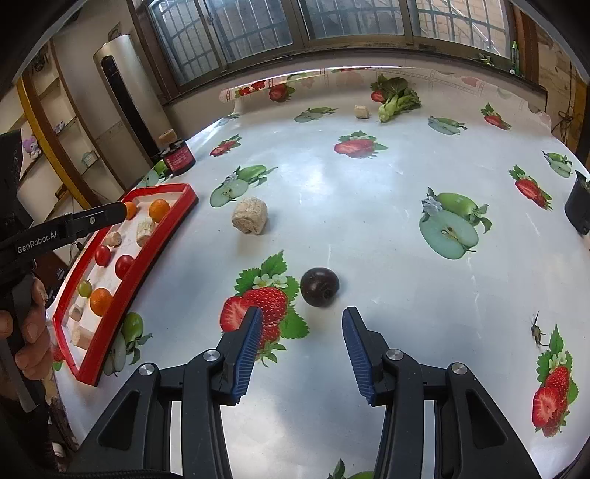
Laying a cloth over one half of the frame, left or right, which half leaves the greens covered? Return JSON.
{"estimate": "right"}
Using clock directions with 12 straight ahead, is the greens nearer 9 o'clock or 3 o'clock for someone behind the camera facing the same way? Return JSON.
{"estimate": "3 o'clock"}
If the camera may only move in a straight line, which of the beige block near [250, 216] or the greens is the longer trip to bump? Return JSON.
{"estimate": "the greens"}
